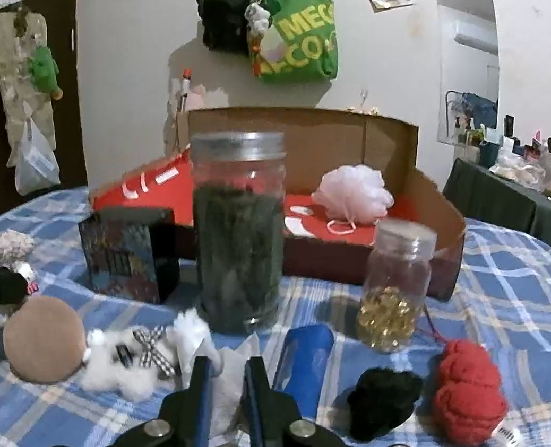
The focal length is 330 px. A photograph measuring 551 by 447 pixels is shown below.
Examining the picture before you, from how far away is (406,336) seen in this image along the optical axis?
0.192 meters

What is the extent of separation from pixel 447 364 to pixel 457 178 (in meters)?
1.264

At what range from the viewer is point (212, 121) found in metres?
0.498

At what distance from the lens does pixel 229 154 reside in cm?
16.4

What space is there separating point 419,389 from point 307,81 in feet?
4.149

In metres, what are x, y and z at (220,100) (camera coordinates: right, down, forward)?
(-0.222, -0.546, 1.344)

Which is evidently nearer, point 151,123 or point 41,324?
point 41,324

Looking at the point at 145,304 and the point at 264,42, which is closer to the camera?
the point at 145,304

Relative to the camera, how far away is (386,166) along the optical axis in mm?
468

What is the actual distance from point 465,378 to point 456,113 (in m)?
1.367

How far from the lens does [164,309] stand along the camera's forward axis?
222 mm

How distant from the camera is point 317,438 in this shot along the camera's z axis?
68 millimetres

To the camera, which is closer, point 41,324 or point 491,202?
point 41,324

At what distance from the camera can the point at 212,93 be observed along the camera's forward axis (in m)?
1.338

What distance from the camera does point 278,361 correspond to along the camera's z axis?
0.181 metres

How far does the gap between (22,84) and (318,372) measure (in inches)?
60.55

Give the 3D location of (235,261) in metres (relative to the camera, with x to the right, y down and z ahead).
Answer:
(-0.023, 0.022, 0.186)
